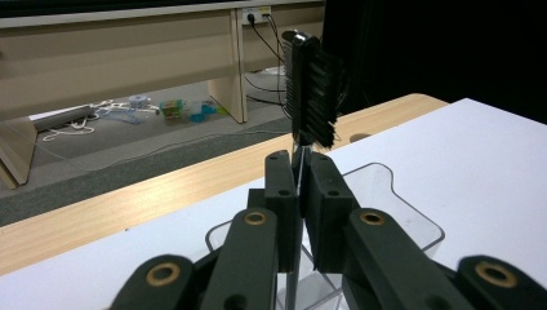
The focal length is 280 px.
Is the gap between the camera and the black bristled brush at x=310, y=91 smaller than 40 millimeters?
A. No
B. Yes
A

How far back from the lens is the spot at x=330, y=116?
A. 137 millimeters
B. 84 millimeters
B

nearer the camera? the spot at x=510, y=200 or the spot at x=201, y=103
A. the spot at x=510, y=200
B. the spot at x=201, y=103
A

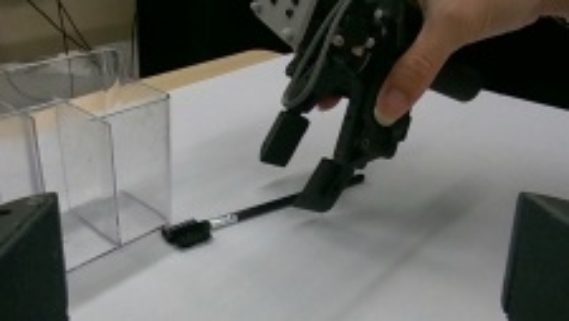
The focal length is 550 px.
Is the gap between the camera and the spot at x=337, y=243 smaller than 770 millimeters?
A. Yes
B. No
A

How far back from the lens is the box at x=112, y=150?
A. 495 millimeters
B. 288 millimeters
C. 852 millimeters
B

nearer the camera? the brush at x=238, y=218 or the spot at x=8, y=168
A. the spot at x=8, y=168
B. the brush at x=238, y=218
A

